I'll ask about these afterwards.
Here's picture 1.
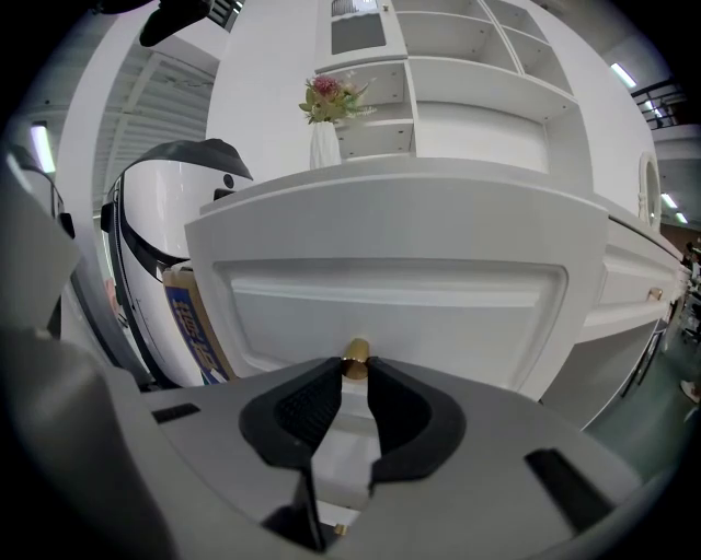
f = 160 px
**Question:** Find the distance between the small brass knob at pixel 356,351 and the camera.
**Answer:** 4.2 inches

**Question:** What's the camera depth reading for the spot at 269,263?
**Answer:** 4.9 inches

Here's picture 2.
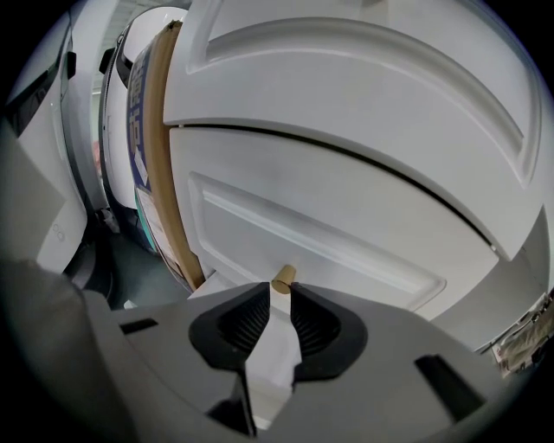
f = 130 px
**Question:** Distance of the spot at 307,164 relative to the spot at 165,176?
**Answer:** 7.7 inches

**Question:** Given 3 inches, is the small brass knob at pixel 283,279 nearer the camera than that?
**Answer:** No

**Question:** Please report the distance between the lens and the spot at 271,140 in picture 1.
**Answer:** 25.5 inches

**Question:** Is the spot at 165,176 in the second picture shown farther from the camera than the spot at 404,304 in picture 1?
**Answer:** Yes

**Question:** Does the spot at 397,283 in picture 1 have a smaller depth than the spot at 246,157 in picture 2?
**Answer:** No

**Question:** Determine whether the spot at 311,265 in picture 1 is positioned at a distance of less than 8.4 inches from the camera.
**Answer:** Yes

